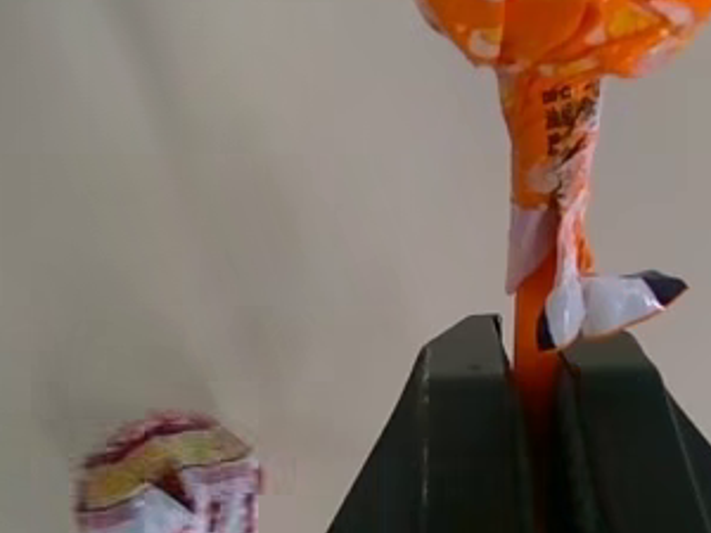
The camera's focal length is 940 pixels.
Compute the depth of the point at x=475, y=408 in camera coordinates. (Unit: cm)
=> 7.4 cm
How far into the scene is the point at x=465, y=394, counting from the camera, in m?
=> 0.076 m
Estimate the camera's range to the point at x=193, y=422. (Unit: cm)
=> 16.2 cm
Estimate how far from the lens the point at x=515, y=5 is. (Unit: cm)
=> 7.4 cm
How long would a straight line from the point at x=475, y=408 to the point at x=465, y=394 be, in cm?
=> 0.2 cm
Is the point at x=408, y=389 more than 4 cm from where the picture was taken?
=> yep
